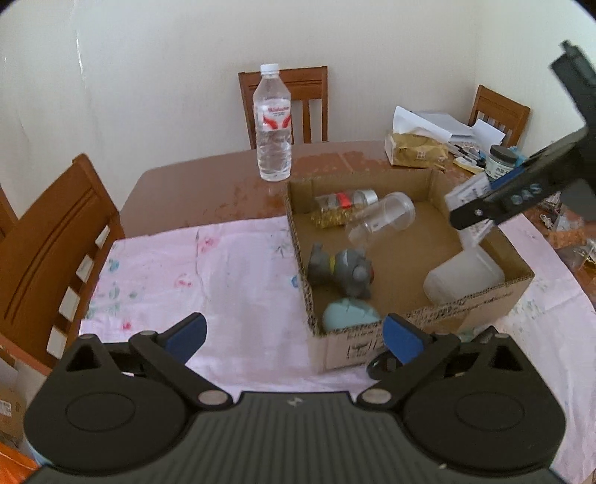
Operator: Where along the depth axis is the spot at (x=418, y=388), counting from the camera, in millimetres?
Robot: 64 mm
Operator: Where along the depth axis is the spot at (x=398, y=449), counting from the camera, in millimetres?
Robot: 41 mm
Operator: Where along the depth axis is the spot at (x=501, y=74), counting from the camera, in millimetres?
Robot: 912 mm
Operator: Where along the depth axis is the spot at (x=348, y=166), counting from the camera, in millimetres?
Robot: 554 mm
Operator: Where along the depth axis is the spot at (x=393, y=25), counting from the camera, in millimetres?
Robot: 913 mm
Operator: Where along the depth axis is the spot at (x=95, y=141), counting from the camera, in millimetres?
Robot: 1026 mm
